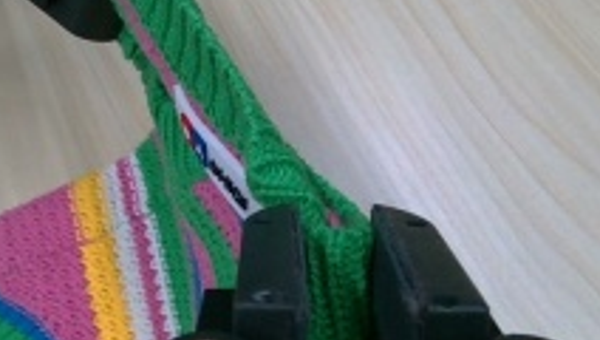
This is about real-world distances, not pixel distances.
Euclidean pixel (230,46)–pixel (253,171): 7.2 in
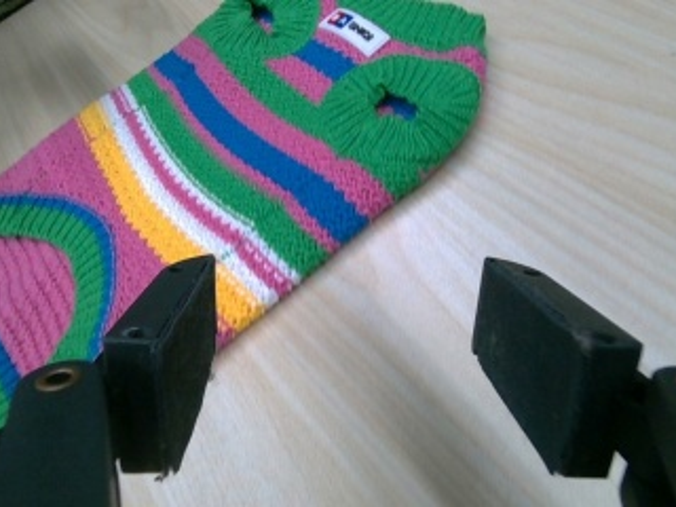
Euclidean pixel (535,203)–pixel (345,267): 2.9 in
